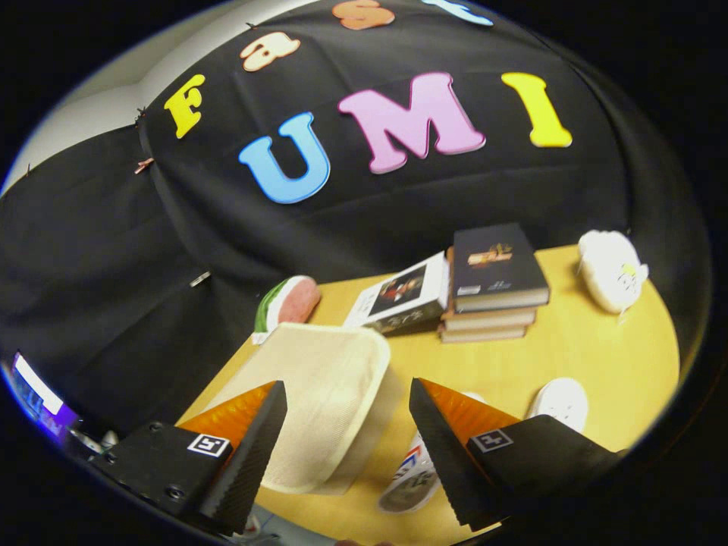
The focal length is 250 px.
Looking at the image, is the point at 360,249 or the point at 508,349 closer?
the point at 508,349

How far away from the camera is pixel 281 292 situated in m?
0.660

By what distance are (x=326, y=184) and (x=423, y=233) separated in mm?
362

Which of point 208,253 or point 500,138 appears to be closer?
point 500,138

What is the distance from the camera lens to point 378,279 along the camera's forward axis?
798 millimetres

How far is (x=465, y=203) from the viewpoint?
69.0 centimetres

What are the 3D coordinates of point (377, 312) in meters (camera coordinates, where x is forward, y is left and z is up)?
(0.514, -0.028, -0.095)

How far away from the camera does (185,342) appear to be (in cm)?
83.4

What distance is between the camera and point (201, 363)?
85.7cm

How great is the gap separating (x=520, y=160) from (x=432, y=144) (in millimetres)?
278

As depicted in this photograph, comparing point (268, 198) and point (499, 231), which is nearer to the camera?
point (499, 231)

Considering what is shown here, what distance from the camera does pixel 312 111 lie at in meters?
0.612

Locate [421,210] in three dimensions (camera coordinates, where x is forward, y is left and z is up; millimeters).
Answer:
(738, -179, 223)

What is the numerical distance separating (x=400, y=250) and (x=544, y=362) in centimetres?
60.8

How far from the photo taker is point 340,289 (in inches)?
32.93

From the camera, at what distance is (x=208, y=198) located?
820 millimetres

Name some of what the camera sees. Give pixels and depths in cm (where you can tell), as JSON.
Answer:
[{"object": "white plush toy", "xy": [611, 271]}, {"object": "white book", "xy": [401, 296], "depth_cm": 50.3}, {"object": "watermelon-slice toy", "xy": [287, 302], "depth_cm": 64.6}, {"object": "yellow table", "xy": [587, 349]}, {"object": "cream fabric storage box", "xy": [321, 394]}]

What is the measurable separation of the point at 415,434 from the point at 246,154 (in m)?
1.016
